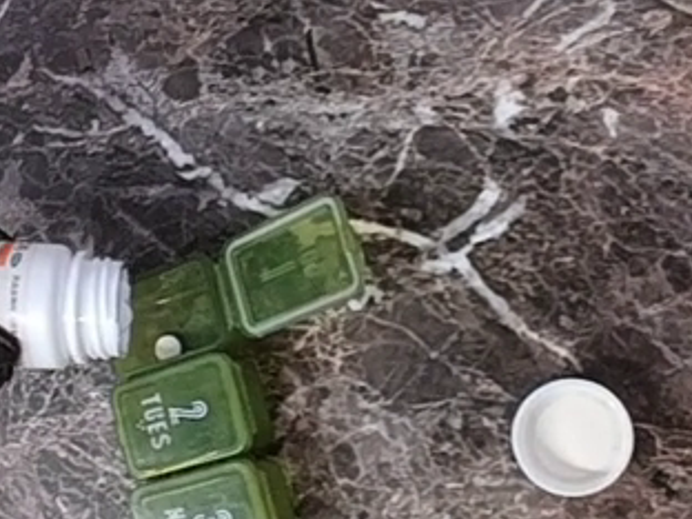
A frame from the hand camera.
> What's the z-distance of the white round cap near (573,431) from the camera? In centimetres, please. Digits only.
18.2
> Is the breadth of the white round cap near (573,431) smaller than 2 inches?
Yes.
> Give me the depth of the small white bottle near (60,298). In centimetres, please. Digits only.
16.9
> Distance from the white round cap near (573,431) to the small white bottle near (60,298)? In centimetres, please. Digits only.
13.0
